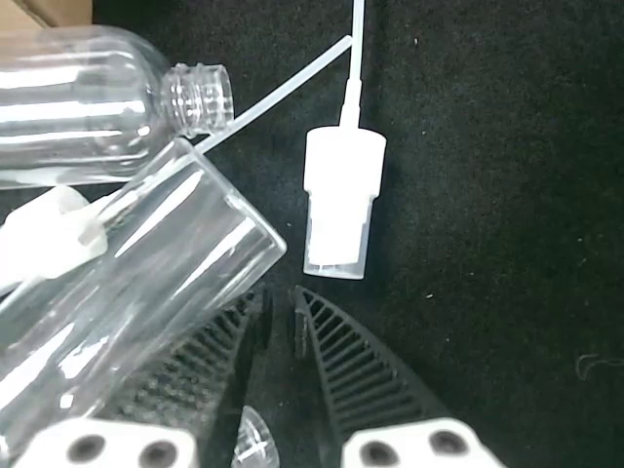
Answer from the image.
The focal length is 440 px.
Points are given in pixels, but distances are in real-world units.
Can you estimate how far pixel (x=233, y=346) is from pixel (x=485, y=105)? 114 mm.
Need to know the nearer one: pixel (x=233, y=346) or pixel (x=376, y=283). Pixel (x=233, y=346).
Pixel (x=397, y=319) is how far from pixel (x=366, y=281)? 16 mm.
